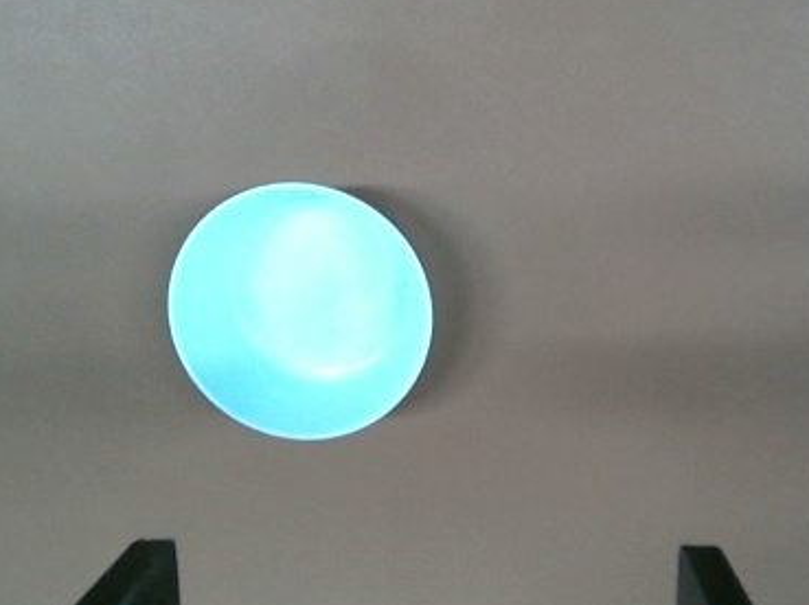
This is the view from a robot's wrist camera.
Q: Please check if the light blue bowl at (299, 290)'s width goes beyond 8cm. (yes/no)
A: Yes
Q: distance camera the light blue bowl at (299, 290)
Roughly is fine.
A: ~16in
